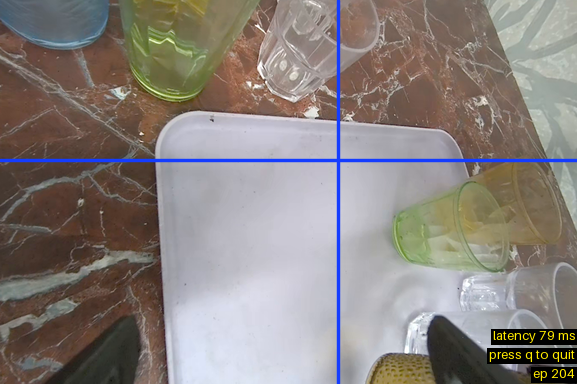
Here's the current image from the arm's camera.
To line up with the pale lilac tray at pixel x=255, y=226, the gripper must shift left.
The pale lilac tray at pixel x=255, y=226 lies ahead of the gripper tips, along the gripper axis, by twelve centimetres.
